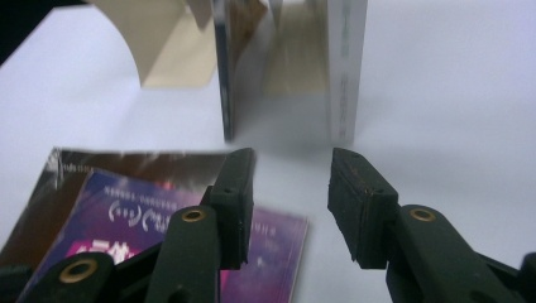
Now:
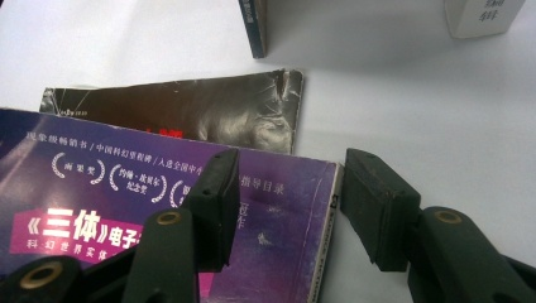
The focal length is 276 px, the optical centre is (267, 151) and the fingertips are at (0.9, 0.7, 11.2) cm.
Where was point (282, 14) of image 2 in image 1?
[245, 114]
